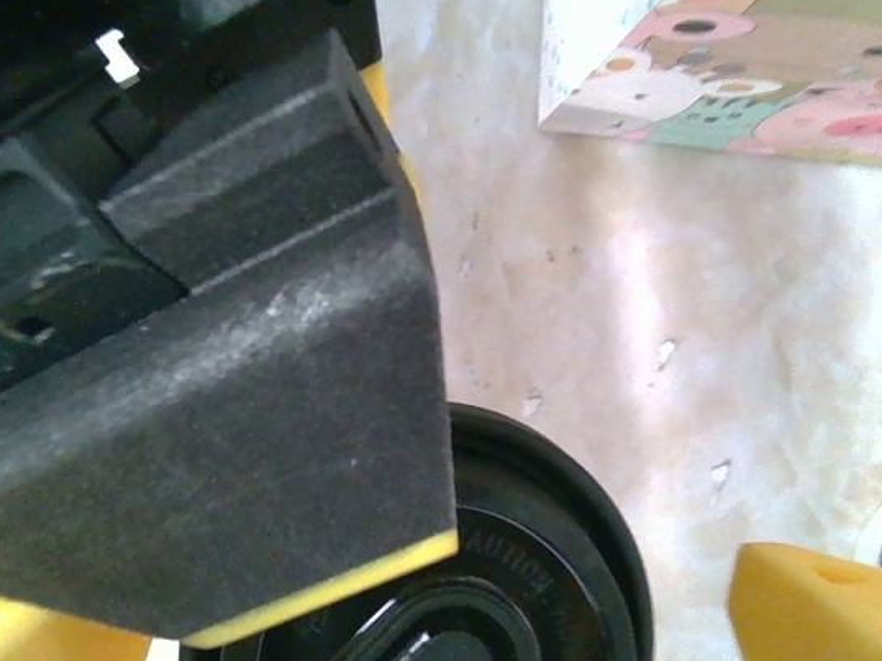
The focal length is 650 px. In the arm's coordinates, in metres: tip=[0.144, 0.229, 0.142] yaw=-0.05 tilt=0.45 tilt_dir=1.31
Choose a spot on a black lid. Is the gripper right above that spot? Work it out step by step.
Black lid: at (517, 606)
Going straight down, the gripper lands at: (404, 430)
Error right in the image ≈ 0.015 m
Error up in the image ≈ -0.013 m
Image right, in the arm's axes = (cos(yaw), sin(yaw)) = (cos(-0.05), sin(-0.05)) = (0.999, -0.050)
Image up, in the arm's axes = (-sin(yaw), cos(yaw)) = (0.050, 0.999)
Move = error right × image right + error up × image up = 0.015 × (0.999, -0.050) + (-0.013) × (0.050, 0.999) = (0.014, -0.014) m
Goal = tip + move = (0.144, 0.229) + (0.014, -0.014) = (0.158, 0.215) m
Length of the move = √(0.014² + (-0.014)²) = 0.01980 m
Lined up (within 0.02 m)? 0.01980 < 0.02, so yes
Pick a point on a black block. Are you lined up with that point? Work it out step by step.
Black block: at (245, 343)
Going straight down, the gripper lands at: (404, 430)
Error right in the image ≈ -0.020 m
Error up in the image ≈ 0.035 m
Image right, in the arm's axes = (cos(yaw), sin(yaw)) = (cos(-0.05), sin(-0.05)) = (0.999, -0.050)
Image up, in the arm's axes = (-sin(yaw), cos(yaw)) = (0.050, 0.999)
Move = error right × image right + error up × image up = -0.020 × (0.999, -0.050) + 0.035 × (0.050, 0.999) = (-0.018, 0.036) m
Goal = tip + move = (0.144, 0.229) + (-0.018, 0.036) = (0.126, 0.265) m
Length of the move = √((-0.018)² + 0.036²) = 0.040 m
Lined up (within 0.02 m)? 0.040 ≥ 0.02, so no
